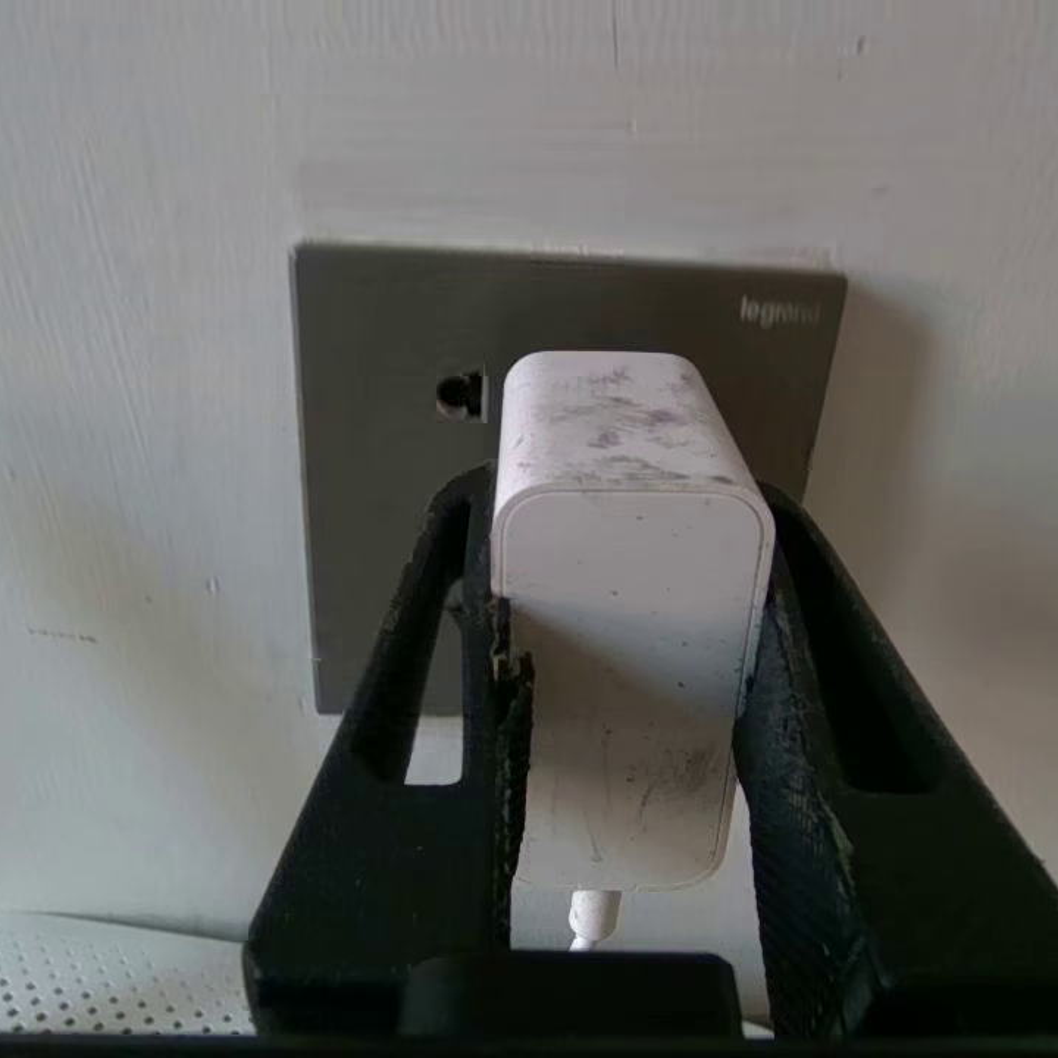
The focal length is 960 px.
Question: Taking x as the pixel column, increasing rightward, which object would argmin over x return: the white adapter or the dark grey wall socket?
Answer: the dark grey wall socket

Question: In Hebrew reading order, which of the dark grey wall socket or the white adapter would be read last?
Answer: the dark grey wall socket

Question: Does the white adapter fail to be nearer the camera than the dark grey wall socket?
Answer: no

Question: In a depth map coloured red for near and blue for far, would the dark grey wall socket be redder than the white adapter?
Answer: no

